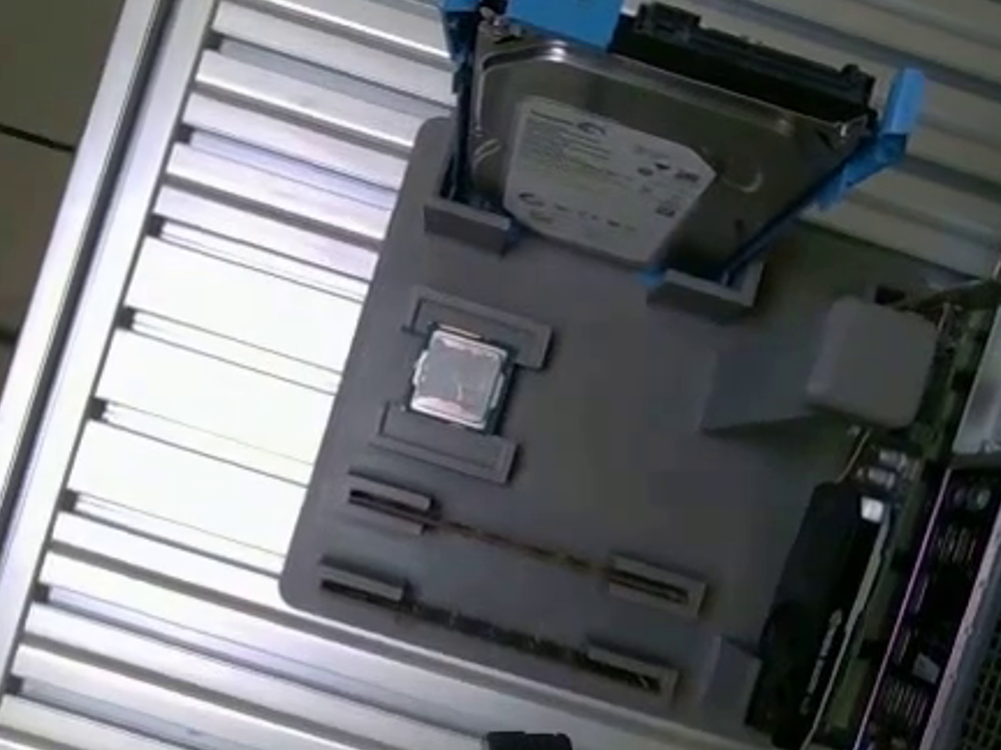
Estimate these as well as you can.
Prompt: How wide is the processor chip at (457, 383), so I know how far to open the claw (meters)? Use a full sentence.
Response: The span of the processor chip at (457, 383) from edge to edge is 0.036 m.

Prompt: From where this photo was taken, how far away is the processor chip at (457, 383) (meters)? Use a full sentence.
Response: In camera coordinates, the processor chip at (457, 383) has a depth of 0.356 m.

